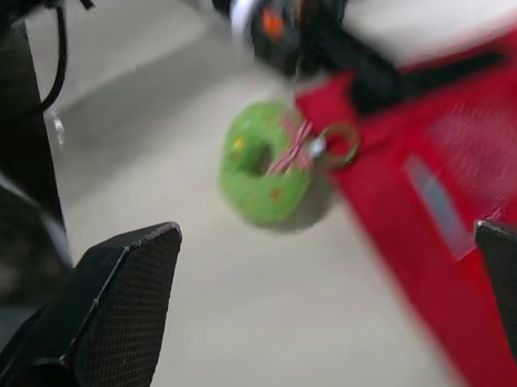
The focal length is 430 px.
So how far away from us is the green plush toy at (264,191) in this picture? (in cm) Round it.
25
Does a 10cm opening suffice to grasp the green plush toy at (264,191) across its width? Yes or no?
Yes.
